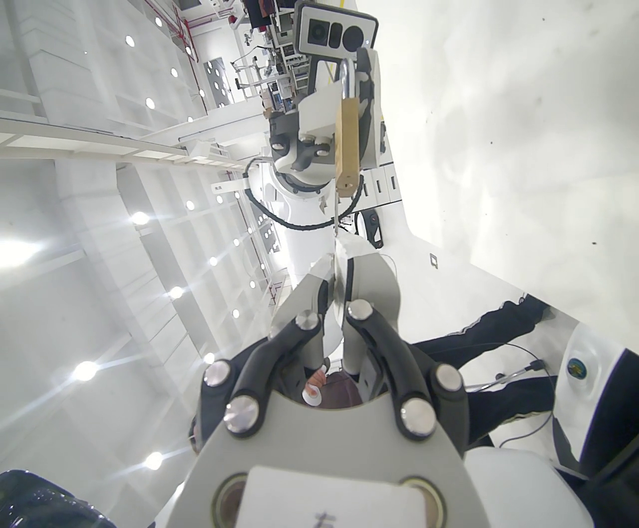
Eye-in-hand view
> does the brass padlock seen at <347, 145> exceed 29 centimetres in distance from the camera
No.
> Out of the spot at <129, 342> and the spot at <65, 255>, which is closer in?
The spot at <65, 255>.
> How much more distant than the spot at <384, 361> is the spot at <584, 140>? Round it. Write numbers in words.
Ten centimetres.
> Taking the spot at <565, 90> as the reference, how far behind it is the spot at <381, 224> in depth? Round it. Write numbers in words.
Three hundred twenty-four centimetres.
> Given 560 centimetres, is the spot at <71, 224> nearer the camera than that?
Yes.
